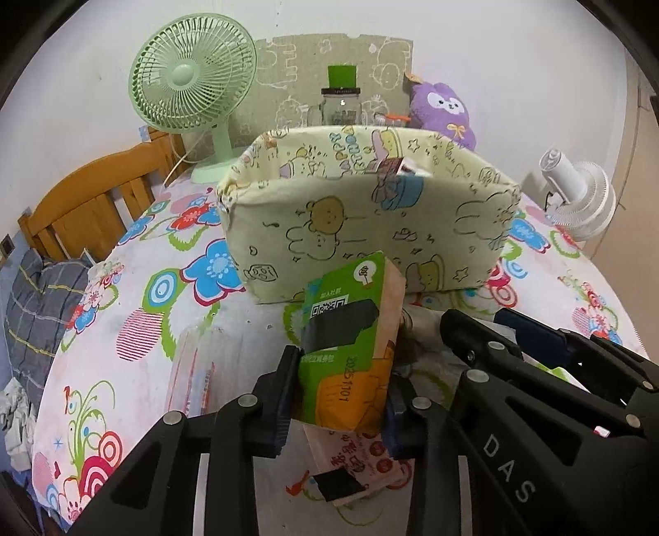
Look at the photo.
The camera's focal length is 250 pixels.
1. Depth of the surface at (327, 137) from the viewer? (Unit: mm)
About 225 mm.
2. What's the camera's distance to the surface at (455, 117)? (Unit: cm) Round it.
About 39 cm.
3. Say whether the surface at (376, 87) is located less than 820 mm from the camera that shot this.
Yes.
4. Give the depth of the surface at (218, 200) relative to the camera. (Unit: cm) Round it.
About 12 cm.
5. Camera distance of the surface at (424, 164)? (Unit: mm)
About 245 mm.
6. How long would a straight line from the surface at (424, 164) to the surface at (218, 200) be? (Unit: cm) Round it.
About 23 cm.
